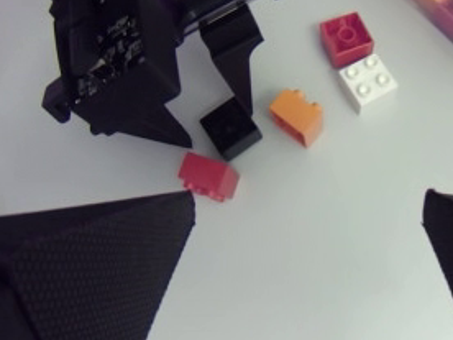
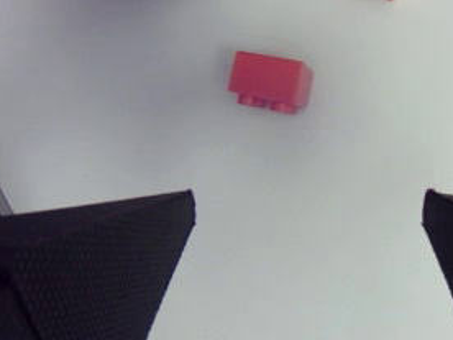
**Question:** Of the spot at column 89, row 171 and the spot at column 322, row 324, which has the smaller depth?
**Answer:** The spot at column 322, row 324 is nearer.

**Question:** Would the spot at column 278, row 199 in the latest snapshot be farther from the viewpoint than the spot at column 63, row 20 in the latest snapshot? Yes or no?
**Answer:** No.

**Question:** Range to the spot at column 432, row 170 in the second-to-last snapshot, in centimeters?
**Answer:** Maybe 23.3 cm.

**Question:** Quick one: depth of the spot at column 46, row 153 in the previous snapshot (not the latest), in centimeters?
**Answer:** Roughly 32.6 cm from the viewpoint.

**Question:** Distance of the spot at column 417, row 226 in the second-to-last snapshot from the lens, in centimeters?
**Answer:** About 22.9 cm from the camera.

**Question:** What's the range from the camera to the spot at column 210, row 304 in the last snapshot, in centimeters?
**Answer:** Estimated at 21.8 cm.

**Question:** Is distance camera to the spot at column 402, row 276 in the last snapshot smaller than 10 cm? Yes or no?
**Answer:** No.

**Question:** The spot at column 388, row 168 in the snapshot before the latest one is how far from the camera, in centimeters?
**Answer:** 24.3 cm or so.

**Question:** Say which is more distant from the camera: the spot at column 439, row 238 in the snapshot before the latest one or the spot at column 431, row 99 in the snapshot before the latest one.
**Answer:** The spot at column 431, row 99 in the snapshot before the latest one is the more distant one.

